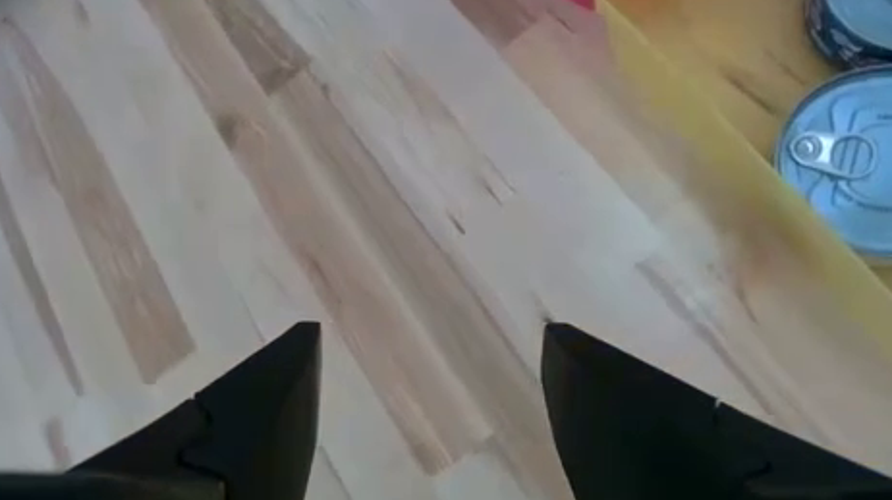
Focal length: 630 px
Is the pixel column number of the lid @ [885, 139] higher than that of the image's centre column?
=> yes
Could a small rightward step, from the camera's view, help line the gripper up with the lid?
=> yes
